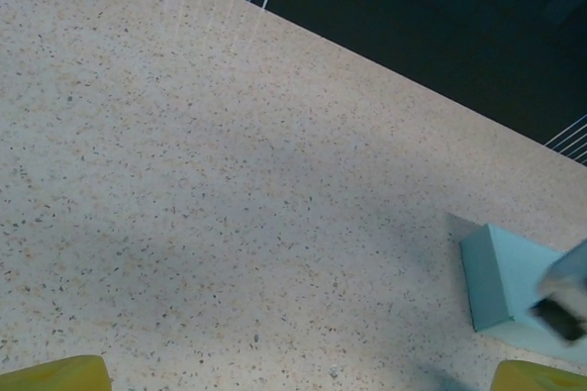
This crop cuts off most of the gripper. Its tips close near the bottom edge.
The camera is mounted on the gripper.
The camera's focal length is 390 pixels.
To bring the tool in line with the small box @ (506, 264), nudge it right.
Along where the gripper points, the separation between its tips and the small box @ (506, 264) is 251mm.
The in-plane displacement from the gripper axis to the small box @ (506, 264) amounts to 198mm right and 118mm down.
